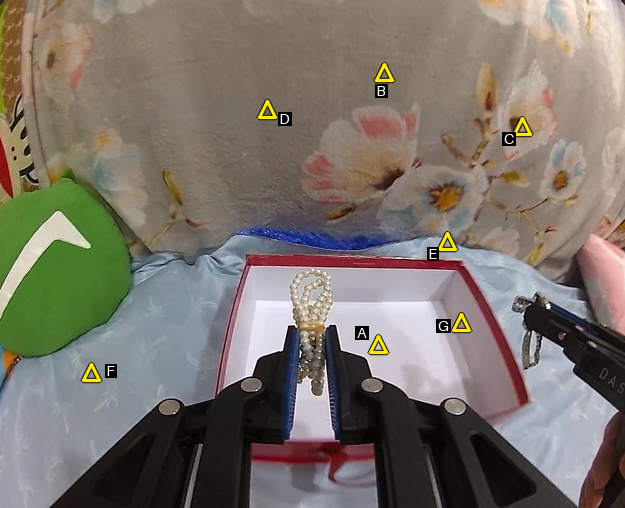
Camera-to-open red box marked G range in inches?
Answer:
Approximately 14.3 in
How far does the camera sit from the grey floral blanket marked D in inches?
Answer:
Approximately 13.1 in
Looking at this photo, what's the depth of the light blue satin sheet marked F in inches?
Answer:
Approximately 10.5 in
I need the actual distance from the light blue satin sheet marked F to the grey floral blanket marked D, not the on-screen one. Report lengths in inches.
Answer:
Approximately 18.0 in
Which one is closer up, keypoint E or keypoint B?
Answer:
Keypoint B
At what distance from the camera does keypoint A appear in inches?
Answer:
Approximately 14.3 in
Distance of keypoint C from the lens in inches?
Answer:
Approximately 13.0 in
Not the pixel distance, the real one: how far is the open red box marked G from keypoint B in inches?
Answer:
Approximately 14.9 in
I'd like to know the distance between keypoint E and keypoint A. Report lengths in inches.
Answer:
Approximately 10.7 in
